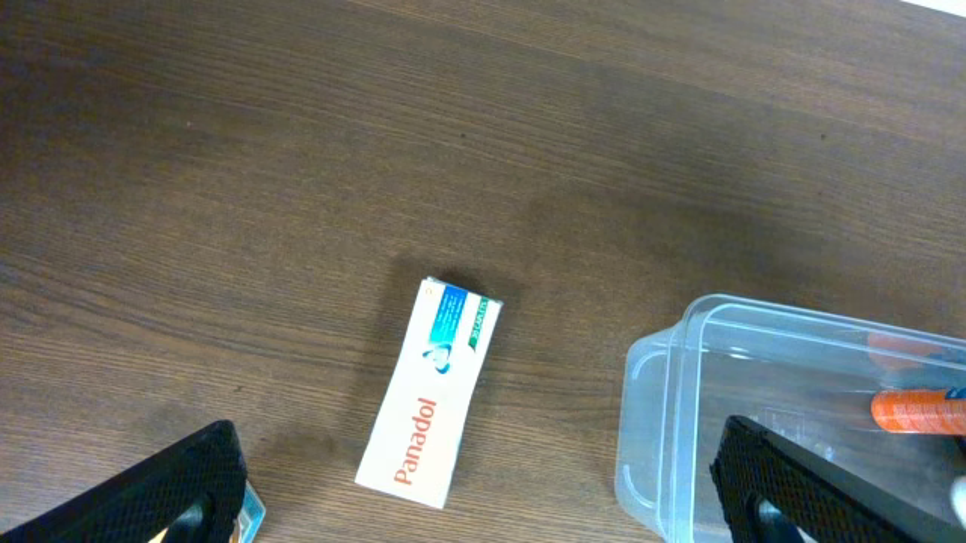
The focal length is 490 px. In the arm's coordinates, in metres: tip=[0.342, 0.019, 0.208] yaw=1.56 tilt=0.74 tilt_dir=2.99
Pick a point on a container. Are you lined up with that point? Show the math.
Container: at (790, 367)
Spot straight below the gripper: (439, 422)
Offset right in the picture ≈ 0.248 m
Offset up in the picture ≈ 0.037 m
Picture right, in the arm's axes = (cos(yaw), sin(yaw)) = (cos(1.56), sin(1.56)) = (0.011, 1.000)
Picture up, in the arm's axes = (-sin(yaw), cos(yaw)) = (-1.000, 0.011)
Move = offset right × picture right + offset up × picture up = 0.248 × (0.011, 1.000) + 0.037 × (-1.000, 0.011) = (-0.034, 0.248) m
Target = tip + move = (0.342, 0.019) + (-0.034, 0.248) = (0.308, 0.267) m
Length of the move = √((-0.034)² + 0.248²) = 0.250 m
Lined up (within 0.02 m)? 0.250 ≥ 0.02, so no
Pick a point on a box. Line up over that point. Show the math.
Box: at (408, 465)
Spot straight below the gripper: (439, 422)
Offset right in the picture ≈ -0.017 m
Offset up in the picture ≈ -0.023 m
Picture right, in the arm's axes = (cos(yaw), sin(yaw)) = (cos(1.56), sin(1.56)) = (0.011, 1.000)
Picture up, in the arm's axes = (-sin(yaw), cos(yaw)) = (-1.000, 0.011)
Move = offset right × picture right + offset up × picture up = -0.017 × (0.011, 1.000) + (-0.023) × (-1.000, 0.011) = (0.023, -0.017) m
Target = tip + move = (0.342, 0.019) + (0.023, -0.017) = (0.365, 0.002) m
Length of the move = √(0.023² + (-0.017)²) = 0.029 m
Already lined up (within 0.02 m)? 0.029 ≥ 0.02, so no
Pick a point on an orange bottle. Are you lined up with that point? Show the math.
Orange bottle: at (910, 412)
Spot straight below the gripper: (439, 422)
Offset right in the picture ≈ 0.302 m
Offset up in the picture ≈ 0.005 m
Picture right, in the arm's axes = (cos(yaw), sin(yaw)) = (cos(1.56), sin(1.56)) = (0.011, 1.000)
Picture up, in the arm's axes = (-sin(yaw), cos(yaw)) = (-1.000, 0.011)
Move = offset right × picture right + offset up × picture up = 0.302 × (0.011, 1.000) + 0.005 × (-1.000, 0.011) = (-0.002, 0.302) m
Target = tip + move = (0.342, 0.019) + (-0.002, 0.302) = (0.340, 0.321) m
Length of the move = √((-0.002)² + 0.302²) = 0.302 m
Lined up (within 0.02 m)? 0.302 ≥ 0.02, so no
